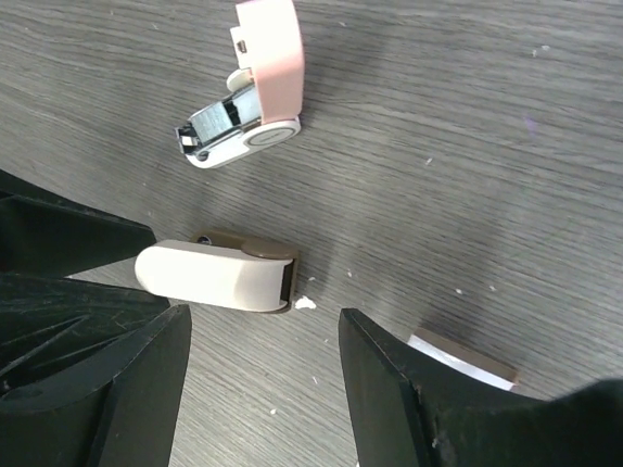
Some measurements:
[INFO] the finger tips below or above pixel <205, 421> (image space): Above.
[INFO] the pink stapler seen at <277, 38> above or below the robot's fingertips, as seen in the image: Above.
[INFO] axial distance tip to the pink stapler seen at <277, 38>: 0.039 metres.
